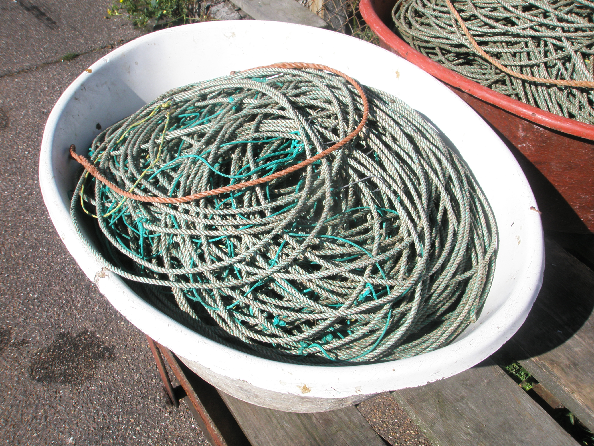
**Question:** how far is the tangled rope pile near (293, 228) from the surface at (570, 293) in real life
No need to be exact.
**Answer:** 0.51 m

**Question:** Is the distance from the camera to the surface at (143, 65) greater than the distance to the tangled rope pile near (293, 228)? (yes/no)
**Answer:** yes

**Question:** Taking depth into account, what's the distance between the surface at (124, 82) and the surface at (143, 65)? No need to be exact.
**Answer:** 0.05 m

**Question:** I want to know how far the surface at (335, 51) is from the camera. No need to be exact.
**Answer:** 0.93 m

**Question:** What's the range from the camera to the surface at (570, 293)? No need to be exact.
**Answer:** 0.82 m

